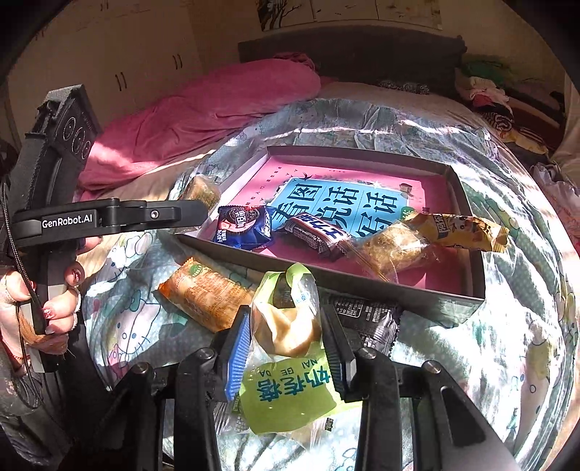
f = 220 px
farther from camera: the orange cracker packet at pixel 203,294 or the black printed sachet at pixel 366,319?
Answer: orange cracker packet
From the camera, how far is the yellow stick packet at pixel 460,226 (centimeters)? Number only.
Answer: 14.3
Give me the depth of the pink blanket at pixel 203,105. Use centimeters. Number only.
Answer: 55.9
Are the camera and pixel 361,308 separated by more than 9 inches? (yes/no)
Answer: no
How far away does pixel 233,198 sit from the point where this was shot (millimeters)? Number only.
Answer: 303
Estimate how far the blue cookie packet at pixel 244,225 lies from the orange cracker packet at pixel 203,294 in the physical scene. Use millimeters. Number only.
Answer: 79
